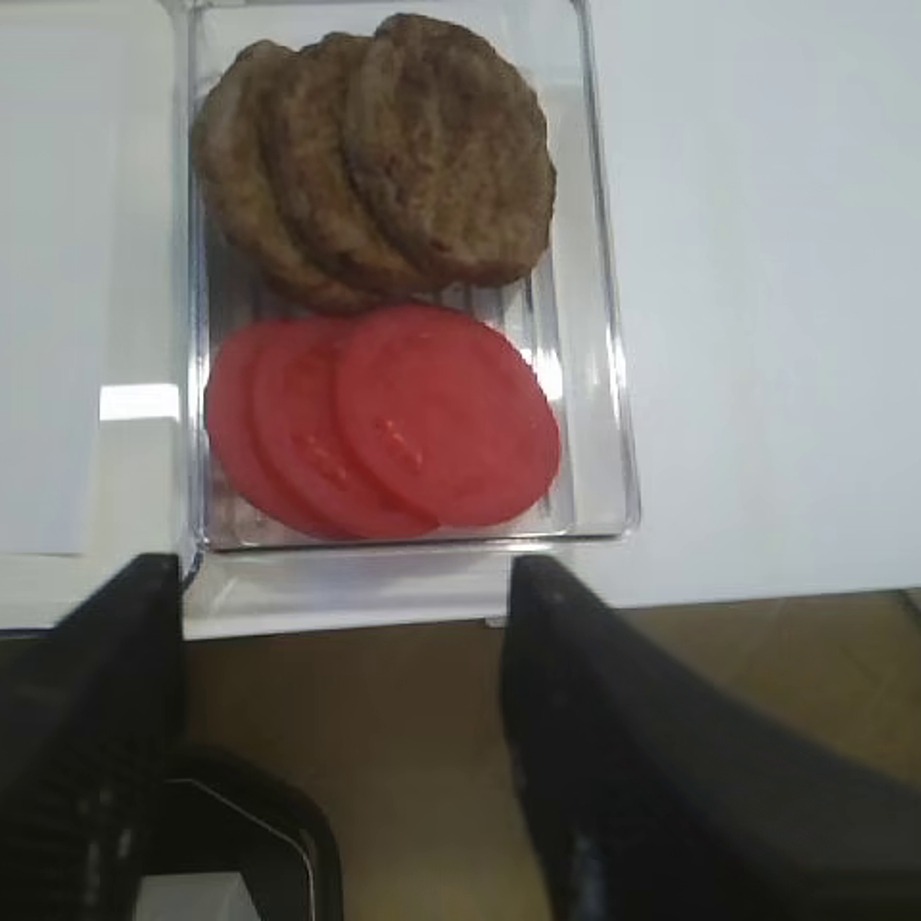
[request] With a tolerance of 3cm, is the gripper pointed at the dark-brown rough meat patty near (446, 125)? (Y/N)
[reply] N
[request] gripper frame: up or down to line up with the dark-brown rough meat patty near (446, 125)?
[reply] Up
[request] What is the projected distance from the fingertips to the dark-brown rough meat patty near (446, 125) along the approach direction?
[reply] Roughly 8.6in
